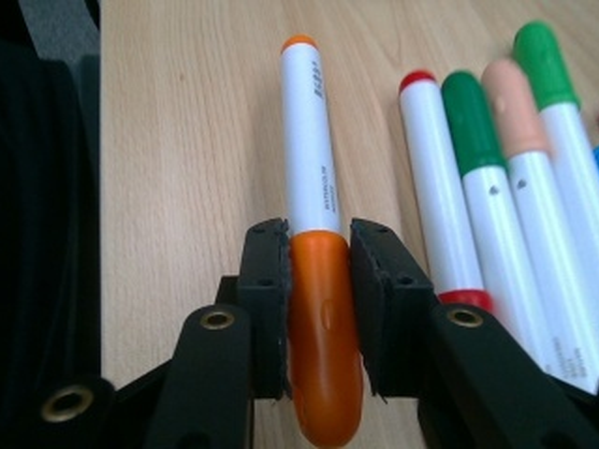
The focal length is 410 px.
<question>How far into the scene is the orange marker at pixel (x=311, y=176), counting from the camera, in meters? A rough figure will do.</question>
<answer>0.11 meters.</answer>
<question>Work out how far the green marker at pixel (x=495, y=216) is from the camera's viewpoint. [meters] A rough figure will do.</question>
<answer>I'd say 0.13 meters.</answer>
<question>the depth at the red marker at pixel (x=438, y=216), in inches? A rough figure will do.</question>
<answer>Looks like 5 inches.</answer>
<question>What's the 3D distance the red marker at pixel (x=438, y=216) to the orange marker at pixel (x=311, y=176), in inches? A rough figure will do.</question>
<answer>~2 inches</answer>
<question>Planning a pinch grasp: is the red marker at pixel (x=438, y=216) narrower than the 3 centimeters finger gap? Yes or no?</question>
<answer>Yes</answer>
